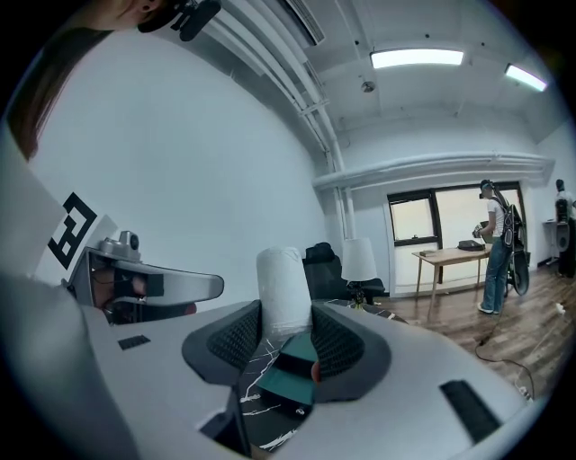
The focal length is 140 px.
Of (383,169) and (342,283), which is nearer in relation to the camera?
(342,283)

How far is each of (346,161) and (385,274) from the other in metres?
2.10

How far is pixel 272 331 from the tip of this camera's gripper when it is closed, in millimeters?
31

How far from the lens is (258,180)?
1022 millimetres

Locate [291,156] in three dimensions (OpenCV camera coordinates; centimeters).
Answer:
(3.7, -94.9, 157.5)

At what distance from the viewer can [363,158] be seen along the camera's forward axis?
2.01 m

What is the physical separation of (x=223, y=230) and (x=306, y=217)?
119.7 cm

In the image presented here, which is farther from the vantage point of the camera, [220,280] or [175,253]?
[175,253]

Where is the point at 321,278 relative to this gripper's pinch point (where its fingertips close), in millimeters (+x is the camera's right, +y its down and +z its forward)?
(352, 428, 1220)

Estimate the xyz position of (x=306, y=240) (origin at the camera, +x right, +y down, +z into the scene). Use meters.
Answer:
(0.226, 0.109, 1.655)

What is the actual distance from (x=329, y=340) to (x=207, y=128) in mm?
1061

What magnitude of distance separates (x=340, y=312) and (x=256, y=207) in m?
0.96

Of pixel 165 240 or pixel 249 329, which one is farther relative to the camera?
pixel 165 240

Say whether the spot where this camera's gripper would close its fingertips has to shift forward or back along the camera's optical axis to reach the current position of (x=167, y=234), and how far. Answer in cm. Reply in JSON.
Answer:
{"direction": "forward", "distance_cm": 36.2}

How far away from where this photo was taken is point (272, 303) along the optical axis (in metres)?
0.09

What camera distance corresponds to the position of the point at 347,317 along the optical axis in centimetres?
7.1

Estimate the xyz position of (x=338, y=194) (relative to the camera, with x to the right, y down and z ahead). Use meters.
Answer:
(0.869, -0.639, 2.189)

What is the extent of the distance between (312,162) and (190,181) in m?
2.23

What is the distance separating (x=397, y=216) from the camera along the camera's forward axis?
202.0 centimetres

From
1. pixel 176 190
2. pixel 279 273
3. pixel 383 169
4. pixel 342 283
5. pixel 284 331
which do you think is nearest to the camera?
pixel 284 331

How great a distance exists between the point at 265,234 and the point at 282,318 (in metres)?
0.96

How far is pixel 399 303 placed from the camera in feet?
5.61

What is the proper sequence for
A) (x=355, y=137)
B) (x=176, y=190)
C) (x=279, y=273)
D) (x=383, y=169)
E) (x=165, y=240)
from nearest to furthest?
(x=279, y=273), (x=165, y=240), (x=176, y=190), (x=383, y=169), (x=355, y=137)

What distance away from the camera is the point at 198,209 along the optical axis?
23.77 inches

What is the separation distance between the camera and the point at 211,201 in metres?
0.67

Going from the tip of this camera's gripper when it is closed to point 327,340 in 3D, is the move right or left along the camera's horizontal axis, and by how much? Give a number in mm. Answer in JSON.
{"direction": "right", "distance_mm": 34}

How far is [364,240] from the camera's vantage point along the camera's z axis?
20.35 inches
